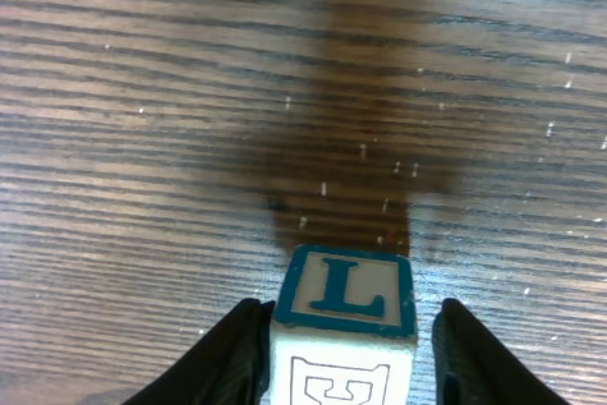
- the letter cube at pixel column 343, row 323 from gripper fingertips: 0.014 m
